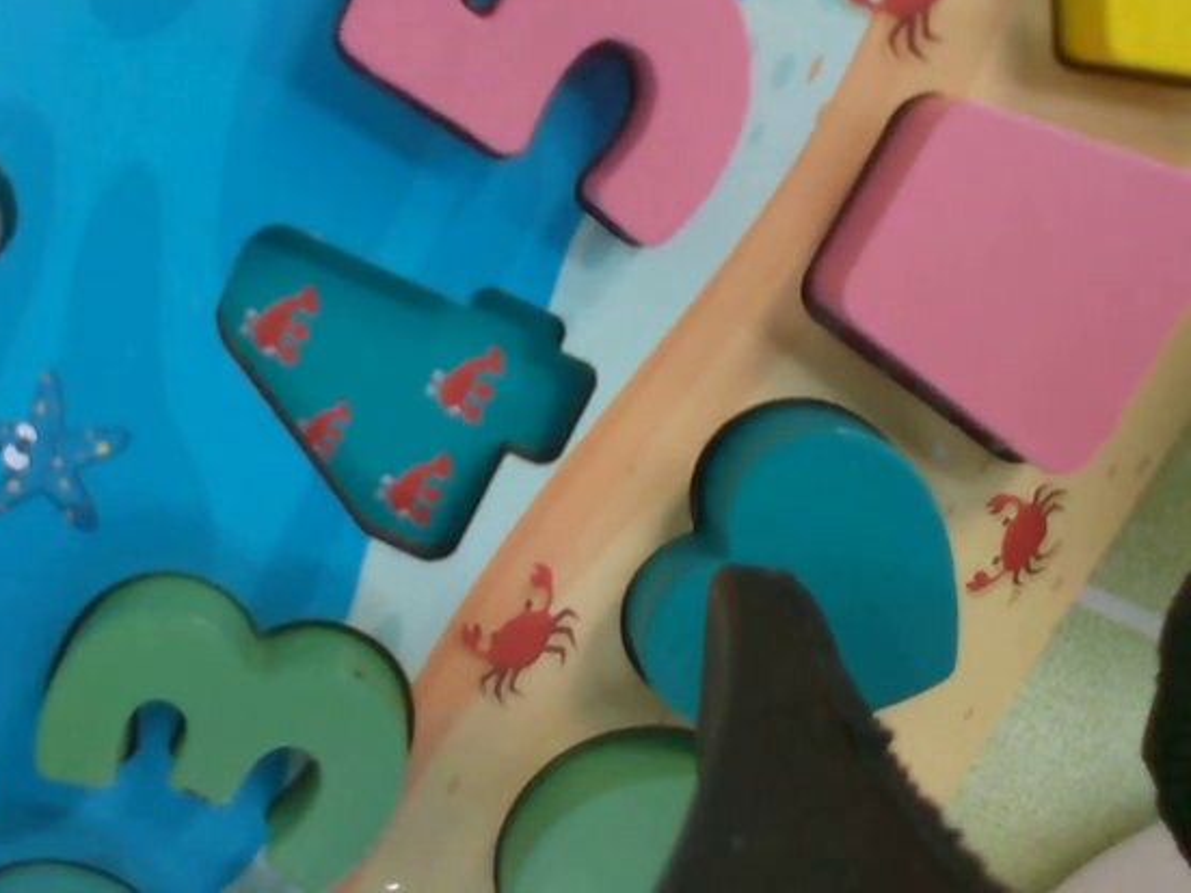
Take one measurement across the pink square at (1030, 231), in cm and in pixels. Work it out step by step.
Real size: about 2.9 cm
Opposite edges: (933, 403), (1084, 137)
Apparent size = sqrt((1084 - 933)^2 + (403 - 137)^2) = 306 px
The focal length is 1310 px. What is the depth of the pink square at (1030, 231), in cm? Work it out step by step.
Distance = focal length * real size / apparent size = 1310 * 2.9 / 306 = 12.4 cm
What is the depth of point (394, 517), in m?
0.141
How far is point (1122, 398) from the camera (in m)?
0.134
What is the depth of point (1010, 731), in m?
0.155
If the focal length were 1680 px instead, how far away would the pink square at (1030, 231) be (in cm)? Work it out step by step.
Distance = focal length * real size / apparent size = 1680 * 2.9 / 306 = 15.9 cm
